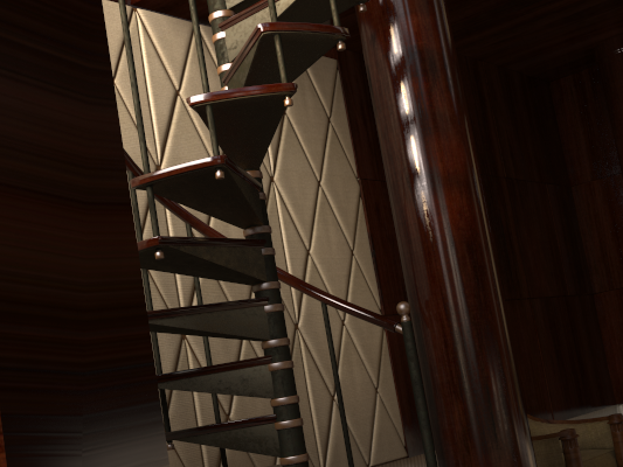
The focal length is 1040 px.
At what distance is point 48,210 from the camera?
1632 mm

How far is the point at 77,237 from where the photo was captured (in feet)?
5.46

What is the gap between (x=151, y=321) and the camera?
9.34 ft

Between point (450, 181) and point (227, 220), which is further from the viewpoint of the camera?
point (450, 181)

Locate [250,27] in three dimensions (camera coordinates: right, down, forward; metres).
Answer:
(-0.18, -0.60, 3.04)

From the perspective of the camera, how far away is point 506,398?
3.20 metres

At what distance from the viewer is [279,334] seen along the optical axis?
9.79 feet

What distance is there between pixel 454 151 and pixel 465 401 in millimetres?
795

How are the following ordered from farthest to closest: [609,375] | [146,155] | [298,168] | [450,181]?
[609,375]
[298,168]
[450,181]
[146,155]

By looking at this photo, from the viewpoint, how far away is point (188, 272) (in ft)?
9.66

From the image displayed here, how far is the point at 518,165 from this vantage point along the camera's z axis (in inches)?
207

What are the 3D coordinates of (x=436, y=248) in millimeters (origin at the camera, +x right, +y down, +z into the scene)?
(396, 46, 3267)

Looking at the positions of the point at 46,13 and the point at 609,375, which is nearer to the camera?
the point at 46,13

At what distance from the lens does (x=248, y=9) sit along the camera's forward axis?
9.95 ft

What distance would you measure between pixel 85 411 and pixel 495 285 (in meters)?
1.93

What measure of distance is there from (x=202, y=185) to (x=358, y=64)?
2135 mm

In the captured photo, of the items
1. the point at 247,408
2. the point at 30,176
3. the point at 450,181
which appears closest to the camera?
the point at 30,176

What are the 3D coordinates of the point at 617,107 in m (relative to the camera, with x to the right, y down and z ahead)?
(1.54, -0.63, 5.18)

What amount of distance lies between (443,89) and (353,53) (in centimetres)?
144

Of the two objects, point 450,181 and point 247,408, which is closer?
point 450,181

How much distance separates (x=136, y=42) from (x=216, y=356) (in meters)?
1.13

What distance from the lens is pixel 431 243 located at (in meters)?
3.27

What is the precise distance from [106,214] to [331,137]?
278cm
